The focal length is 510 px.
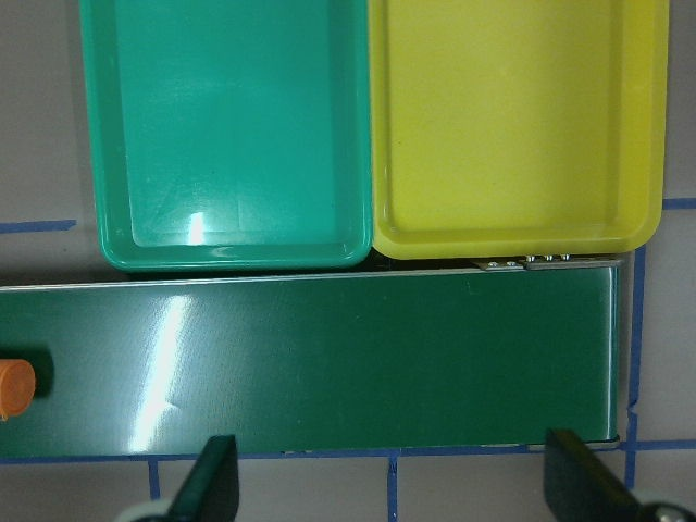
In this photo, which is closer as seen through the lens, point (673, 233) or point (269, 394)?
point (269, 394)

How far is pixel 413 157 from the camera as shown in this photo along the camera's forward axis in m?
0.471

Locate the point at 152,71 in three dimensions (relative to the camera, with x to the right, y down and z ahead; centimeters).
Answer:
(-18.2, -17.5, 46.6)

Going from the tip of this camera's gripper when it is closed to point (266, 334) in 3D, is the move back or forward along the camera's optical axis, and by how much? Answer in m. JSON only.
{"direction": "forward", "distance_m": 0.269}

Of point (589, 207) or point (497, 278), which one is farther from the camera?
point (589, 207)

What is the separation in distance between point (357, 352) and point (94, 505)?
1.100 feet

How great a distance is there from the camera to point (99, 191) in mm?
462

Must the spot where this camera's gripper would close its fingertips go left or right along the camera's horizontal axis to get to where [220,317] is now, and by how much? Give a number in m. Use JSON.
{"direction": "left", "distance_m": 0.122}

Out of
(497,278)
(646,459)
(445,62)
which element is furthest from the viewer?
(646,459)

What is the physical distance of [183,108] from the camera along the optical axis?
470mm

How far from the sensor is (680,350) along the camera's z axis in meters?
0.488

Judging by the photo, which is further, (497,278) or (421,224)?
(421,224)

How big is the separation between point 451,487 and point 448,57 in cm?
41.7

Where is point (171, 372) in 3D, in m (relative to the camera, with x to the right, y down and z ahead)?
(-0.154, 0.096, 0.436)

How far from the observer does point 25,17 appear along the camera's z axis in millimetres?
467

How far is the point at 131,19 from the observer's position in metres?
0.462

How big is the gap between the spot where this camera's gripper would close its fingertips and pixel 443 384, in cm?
28.1

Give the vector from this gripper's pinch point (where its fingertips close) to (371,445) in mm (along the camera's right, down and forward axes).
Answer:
(6, 102, 277)

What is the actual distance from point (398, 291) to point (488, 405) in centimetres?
12.4

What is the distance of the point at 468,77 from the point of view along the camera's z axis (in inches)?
18.16

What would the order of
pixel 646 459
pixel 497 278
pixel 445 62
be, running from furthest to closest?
1. pixel 646 459
2. pixel 445 62
3. pixel 497 278

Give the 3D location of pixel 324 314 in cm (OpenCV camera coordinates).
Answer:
(-2.2, 4.5, 42.5)

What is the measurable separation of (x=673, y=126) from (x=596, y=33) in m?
0.112

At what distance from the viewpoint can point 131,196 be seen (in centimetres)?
48.1

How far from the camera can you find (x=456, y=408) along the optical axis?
1.415ft

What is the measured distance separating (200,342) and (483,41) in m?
0.365

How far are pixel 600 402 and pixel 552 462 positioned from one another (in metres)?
0.334
